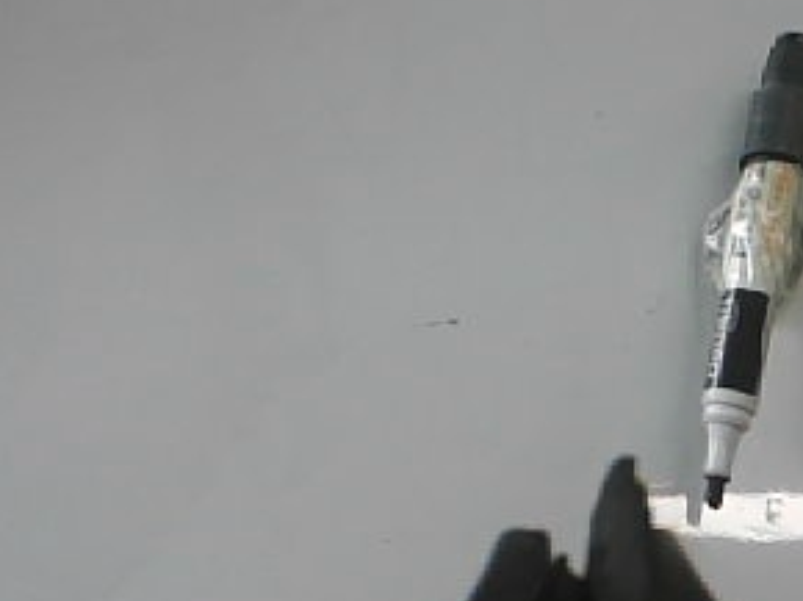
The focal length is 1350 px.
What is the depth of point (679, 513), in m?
0.38
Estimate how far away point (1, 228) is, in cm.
38.6
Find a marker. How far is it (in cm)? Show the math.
Position in the image: (760, 225)
Edges: (729, 479), (777, 38)
Size in pixels = √((777 − 729)² + (479 − 38)²) = 444 px
Actual size ≈ 12.6 cm
Distance from the camera = focal length × actual size ÷ size in pixels = 1350 × 12.6 ÷ 444 = 38.3 cm
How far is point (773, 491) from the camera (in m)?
0.38
